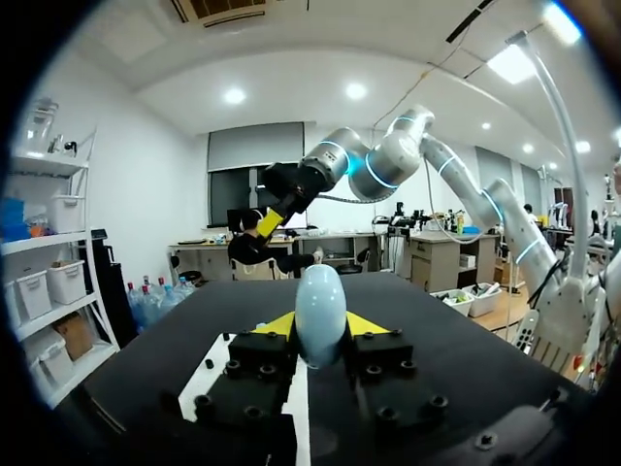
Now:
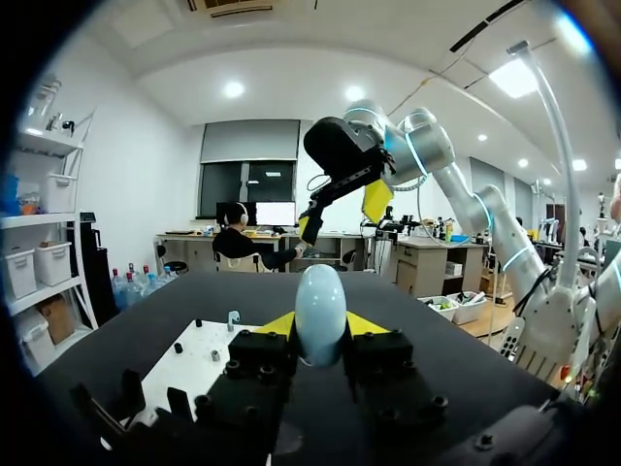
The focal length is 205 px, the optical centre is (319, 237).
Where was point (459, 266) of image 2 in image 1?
[472, 258]
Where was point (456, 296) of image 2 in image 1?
[471, 288]
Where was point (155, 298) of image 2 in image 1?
[177, 313]
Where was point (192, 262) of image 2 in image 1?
[207, 270]
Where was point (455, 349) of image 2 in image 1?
[473, 345]
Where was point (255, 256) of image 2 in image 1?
[271, 261]
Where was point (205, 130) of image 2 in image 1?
[209, 139]
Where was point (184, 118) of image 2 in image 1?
[188, 129]
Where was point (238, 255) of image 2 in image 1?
[253, 261]
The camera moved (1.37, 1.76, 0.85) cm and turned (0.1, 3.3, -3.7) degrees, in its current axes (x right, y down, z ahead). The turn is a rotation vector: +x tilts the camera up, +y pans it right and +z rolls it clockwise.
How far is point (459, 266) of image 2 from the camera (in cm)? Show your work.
Match in image 1: (472, 258)
Lens distortion: too large to triangulate
Depth by eye ≈ 175.1 cm
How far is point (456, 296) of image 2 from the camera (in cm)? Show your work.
Match in image 1: (471, 288)
Lens distortion: too large to triangulate
Depth by eye ≈ 160.4 cm
